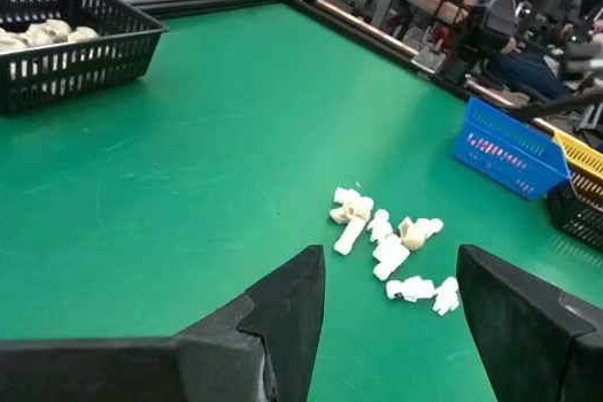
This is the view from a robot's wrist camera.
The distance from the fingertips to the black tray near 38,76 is 11.8 in.
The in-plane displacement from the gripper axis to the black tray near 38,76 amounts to 9.3 in left and 1.8 in up.
